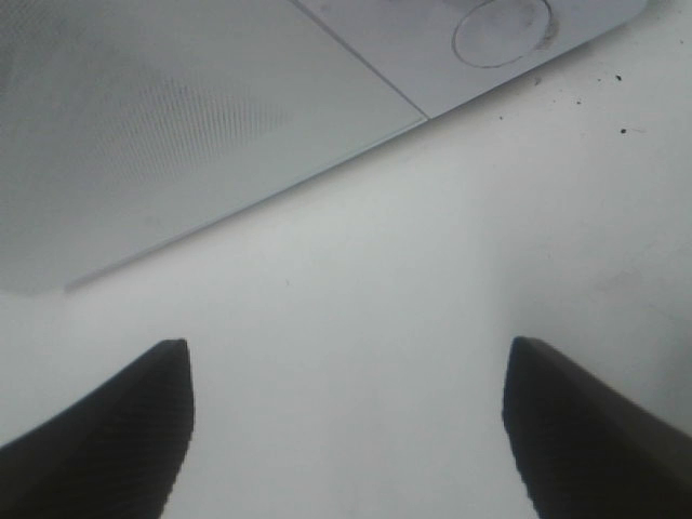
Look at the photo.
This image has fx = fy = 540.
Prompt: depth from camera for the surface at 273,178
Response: Approx. 27.8 cm

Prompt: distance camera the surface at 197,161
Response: Approx. 25.5 cm

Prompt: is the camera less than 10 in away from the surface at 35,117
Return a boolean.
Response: True

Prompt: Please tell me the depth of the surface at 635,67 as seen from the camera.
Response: Approx. 21.4 cm

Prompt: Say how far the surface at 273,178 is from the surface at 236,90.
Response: Approx. 7.0 cm

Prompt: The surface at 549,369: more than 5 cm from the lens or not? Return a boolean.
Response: True

